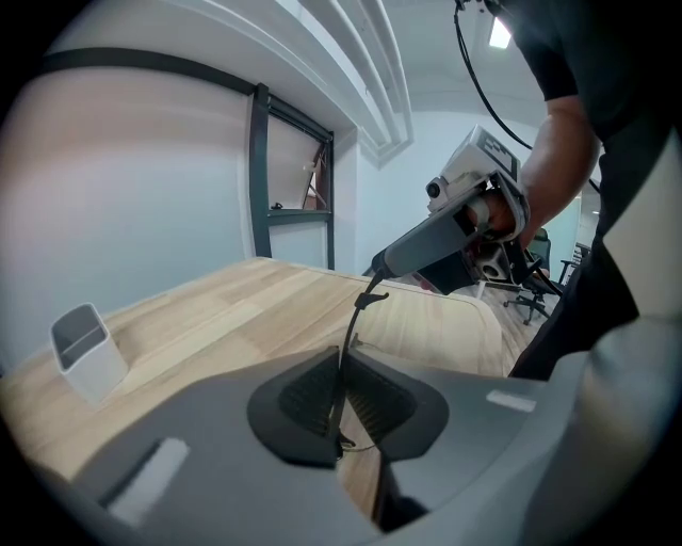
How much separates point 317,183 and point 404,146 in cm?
155.6

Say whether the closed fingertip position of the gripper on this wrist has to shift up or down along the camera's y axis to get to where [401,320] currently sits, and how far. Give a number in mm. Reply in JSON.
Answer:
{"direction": "down", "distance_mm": 34}

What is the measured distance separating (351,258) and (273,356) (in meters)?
1.718

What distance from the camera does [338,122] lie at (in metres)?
1.241

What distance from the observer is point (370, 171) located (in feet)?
6.474

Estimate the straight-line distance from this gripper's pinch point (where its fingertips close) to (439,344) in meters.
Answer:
0.176

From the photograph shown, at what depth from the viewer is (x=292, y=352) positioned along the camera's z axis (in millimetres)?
197

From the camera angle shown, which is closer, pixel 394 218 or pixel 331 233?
pixel 331 233

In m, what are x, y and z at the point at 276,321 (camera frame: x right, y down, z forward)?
(-0.110, 0.087, 0.257)

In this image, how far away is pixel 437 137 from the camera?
172.6 cm

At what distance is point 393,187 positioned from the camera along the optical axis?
2267 millimetres

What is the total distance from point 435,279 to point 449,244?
6.1cm

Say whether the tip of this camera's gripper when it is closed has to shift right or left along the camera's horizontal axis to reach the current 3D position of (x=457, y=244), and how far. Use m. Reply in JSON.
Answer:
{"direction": "right", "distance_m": 0.081}

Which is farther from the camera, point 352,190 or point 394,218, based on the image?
point 394,218

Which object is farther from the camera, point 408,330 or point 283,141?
point 283,141

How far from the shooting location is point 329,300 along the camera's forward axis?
1.085 feet

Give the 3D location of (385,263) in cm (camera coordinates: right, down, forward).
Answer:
(3.4, -0.5, 12.1)

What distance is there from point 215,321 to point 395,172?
2.747 meters

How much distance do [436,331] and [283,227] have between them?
1.260 meters

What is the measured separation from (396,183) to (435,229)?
2.627 m

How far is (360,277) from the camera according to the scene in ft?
1.463

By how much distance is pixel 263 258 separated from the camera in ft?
2.046

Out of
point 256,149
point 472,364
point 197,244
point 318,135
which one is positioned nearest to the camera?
point 472,364

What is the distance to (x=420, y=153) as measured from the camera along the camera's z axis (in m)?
1.925

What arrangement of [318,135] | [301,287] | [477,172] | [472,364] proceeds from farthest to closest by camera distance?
1. [318,135]
2. [301,287]
3. [472,364]
4. [477,172]

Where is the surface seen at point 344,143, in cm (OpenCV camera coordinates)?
(4.3, -136.7, 145.2)

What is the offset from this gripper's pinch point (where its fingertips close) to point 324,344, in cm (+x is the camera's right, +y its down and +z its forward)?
(-3.1, 5.1, 10.2)
